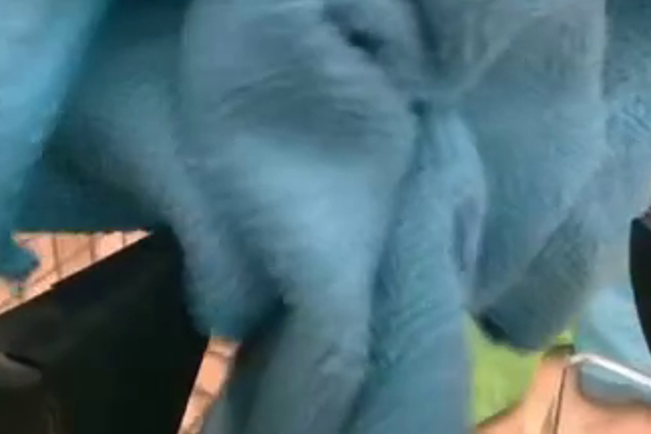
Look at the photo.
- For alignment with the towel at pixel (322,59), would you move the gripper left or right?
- left
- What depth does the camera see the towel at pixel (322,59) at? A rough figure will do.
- 83mm
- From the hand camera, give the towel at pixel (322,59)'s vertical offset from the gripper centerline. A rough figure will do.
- up by 34mm
